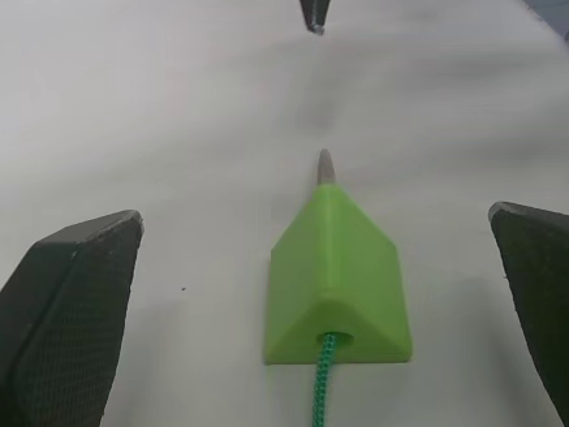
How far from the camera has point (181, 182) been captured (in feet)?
0.505

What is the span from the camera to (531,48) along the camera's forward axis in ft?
0.580

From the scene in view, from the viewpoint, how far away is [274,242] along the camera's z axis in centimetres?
13.6

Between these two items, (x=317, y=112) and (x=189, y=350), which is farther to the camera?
(x=317, y=112)

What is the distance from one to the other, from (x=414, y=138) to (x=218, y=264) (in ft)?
0.227

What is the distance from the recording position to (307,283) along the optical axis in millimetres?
103

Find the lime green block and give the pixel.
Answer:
(337, 280)

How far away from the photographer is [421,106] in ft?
0.536

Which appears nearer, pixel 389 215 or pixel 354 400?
pixel 354 400

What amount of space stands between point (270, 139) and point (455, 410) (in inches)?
3.63

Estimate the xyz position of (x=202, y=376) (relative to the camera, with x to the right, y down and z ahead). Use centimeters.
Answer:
(-1.8, 3.6, 11.5)

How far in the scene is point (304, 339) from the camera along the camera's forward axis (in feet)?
0.350

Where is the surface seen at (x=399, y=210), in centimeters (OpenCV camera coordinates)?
(3.0, -0.1, 13.7)

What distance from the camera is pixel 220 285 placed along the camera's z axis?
0.424 feet

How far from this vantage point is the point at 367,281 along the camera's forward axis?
0.107m

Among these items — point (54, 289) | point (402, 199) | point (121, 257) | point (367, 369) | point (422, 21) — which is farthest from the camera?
point (422, 21)

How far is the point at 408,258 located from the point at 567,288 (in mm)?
52

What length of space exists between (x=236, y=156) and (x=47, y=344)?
0.103m
